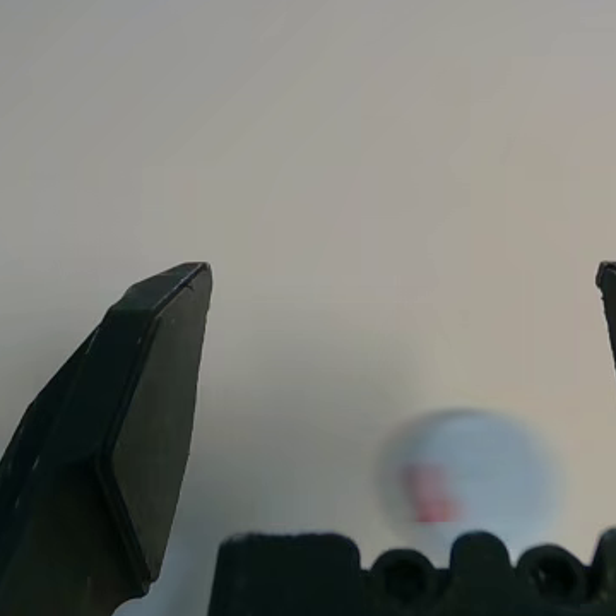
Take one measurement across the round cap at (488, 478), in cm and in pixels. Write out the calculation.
Actual size ≈ 5.5 cm
Opposite edges: (381, 490), (554, 472)
Size in the image = √((554 - 381)² + (490 - 472)²) = 174 px
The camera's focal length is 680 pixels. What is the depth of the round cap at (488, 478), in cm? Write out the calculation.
Depth = focal length · actual size / size in the image = 680 · 5.5 / 174 = 21.5 cm
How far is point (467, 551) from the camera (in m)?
0.062
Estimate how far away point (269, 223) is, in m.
0.285
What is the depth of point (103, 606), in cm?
8.4
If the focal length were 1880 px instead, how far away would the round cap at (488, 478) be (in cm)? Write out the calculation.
Depth = focal length · actual size / size in the image = 1880 · 5.5 / 174 = 59.4 cm
